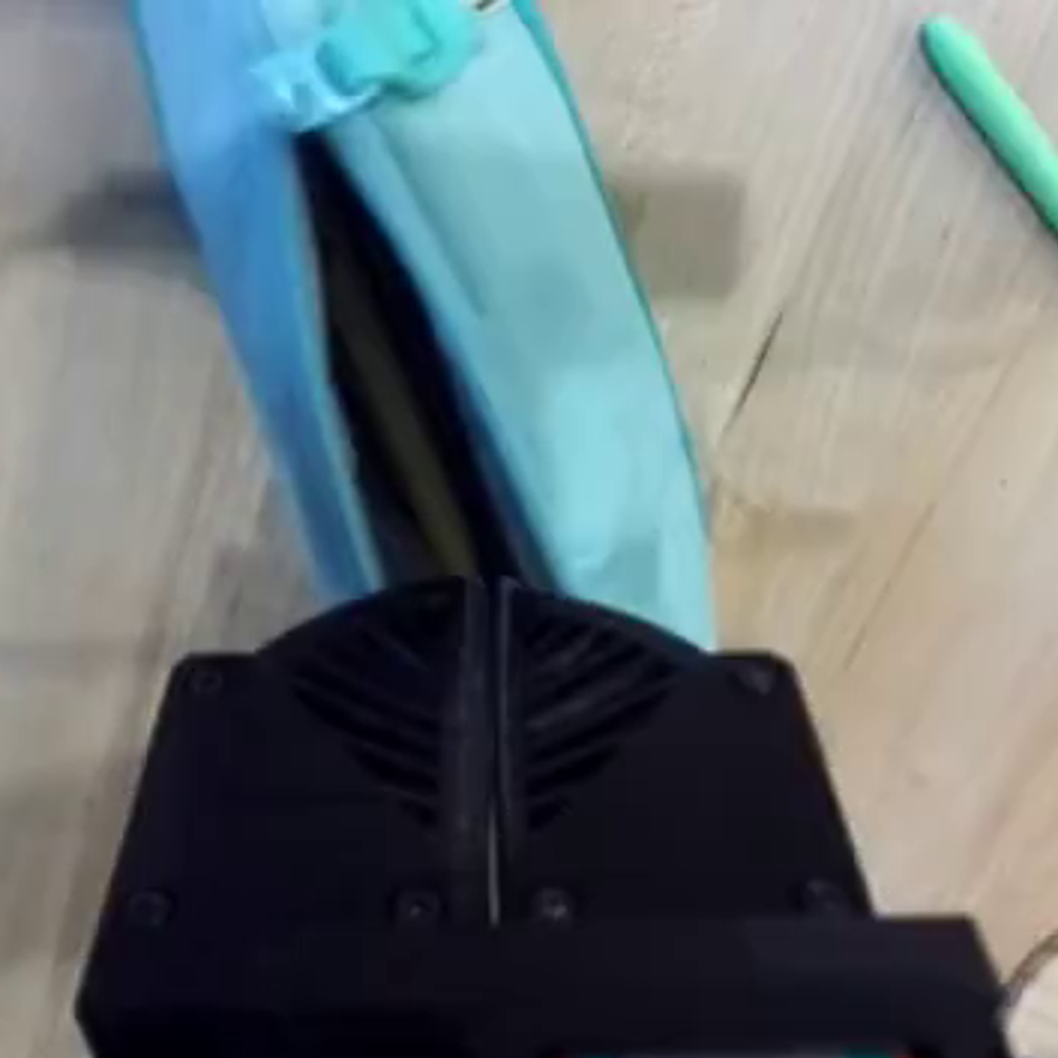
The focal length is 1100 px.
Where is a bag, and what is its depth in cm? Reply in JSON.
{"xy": [430, 298], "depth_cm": 19.2}
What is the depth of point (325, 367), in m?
0.191
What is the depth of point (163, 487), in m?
0.288
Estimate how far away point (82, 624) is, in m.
0.298
